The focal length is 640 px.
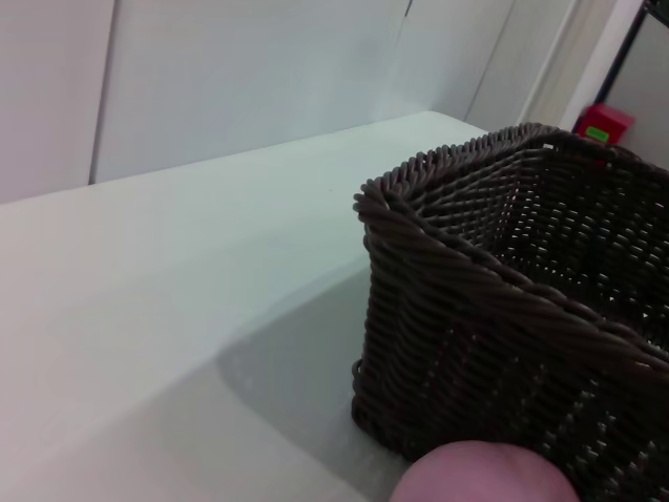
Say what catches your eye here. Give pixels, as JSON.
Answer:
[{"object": "peach", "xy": [487, 477]}]

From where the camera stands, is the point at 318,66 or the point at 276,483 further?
the point at 318,66

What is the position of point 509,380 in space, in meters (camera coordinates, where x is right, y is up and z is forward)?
(0.074, -0.055, 0.271)

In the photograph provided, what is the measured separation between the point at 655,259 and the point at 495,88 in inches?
27.23

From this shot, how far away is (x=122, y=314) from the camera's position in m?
0.360

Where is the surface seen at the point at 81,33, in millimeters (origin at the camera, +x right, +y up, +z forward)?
(-155, 134, 396)

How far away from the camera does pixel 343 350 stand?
0.394 metres

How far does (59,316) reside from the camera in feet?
1.128

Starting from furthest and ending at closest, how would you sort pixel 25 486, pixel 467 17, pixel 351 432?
pixel 467 17, pixel 351 432, pixel 25 486

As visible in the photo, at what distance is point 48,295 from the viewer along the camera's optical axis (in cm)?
35.5

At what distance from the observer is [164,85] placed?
474 mm

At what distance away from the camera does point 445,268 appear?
0.259 m

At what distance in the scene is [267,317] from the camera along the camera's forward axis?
0.398 meters

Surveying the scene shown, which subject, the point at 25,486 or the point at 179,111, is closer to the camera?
the point at 25,486

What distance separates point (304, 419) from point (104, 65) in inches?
10.43

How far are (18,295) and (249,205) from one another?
0.211 meters

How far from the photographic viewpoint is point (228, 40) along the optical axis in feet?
1.663

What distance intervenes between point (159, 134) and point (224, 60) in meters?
0.081
